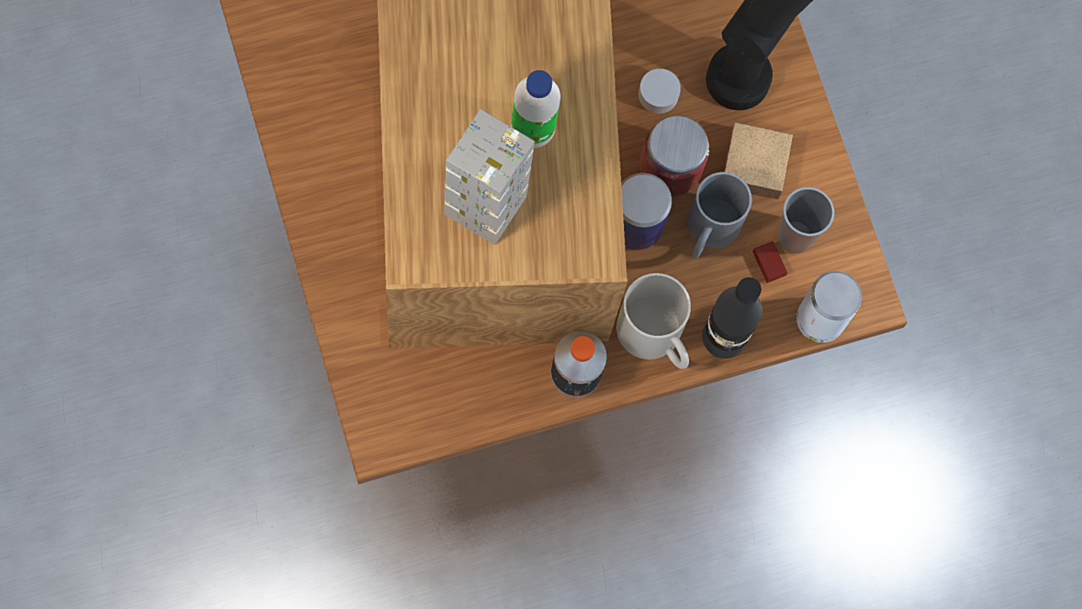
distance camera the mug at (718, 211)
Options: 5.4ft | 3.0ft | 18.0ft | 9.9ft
9.9ft
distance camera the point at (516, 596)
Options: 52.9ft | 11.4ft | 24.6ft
11.4ft
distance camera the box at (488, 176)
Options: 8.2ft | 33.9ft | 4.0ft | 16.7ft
8.2ft
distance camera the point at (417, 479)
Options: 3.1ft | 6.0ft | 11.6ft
11.6ft
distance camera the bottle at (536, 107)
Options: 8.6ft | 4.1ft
8.6ft
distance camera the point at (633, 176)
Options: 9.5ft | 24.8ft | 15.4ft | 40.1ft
9.5ft
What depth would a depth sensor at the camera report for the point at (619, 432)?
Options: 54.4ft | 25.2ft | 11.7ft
11.7ft
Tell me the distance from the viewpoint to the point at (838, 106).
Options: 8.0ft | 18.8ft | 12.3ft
12.3ft
